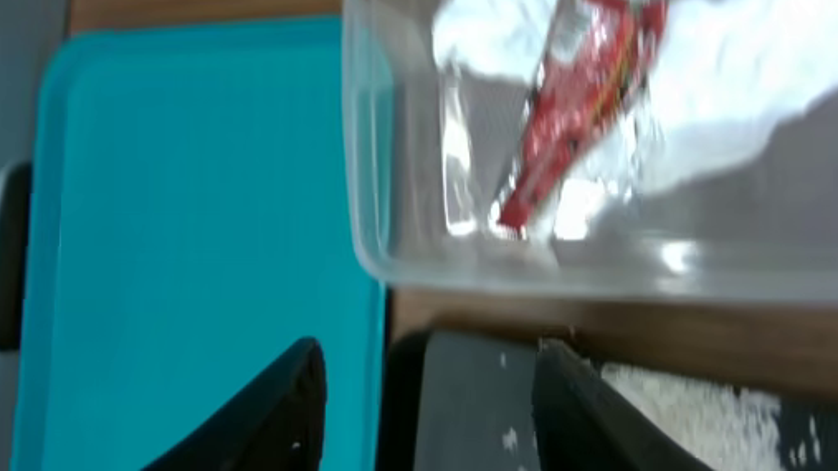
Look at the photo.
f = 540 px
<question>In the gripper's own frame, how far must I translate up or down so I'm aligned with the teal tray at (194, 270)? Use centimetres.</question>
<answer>The TCP, moving up or down in the end effector's frame to center on the teal tray at (194, 270), needs to go 15.2 centimetres down.</answer>
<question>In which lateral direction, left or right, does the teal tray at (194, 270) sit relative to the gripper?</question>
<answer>The lateral correction needed for the teal tray is to the left.</answer>
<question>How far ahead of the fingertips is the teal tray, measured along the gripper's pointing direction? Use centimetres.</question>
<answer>For the fingertips to be even with the teal tray, the arm must advance 24.5 centimetres.</answer>
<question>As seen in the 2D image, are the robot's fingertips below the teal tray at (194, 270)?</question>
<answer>Yes.</answer>
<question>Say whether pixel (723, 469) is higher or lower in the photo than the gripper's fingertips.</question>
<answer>Pixel (723, 469) is lower in the photo.</answer>
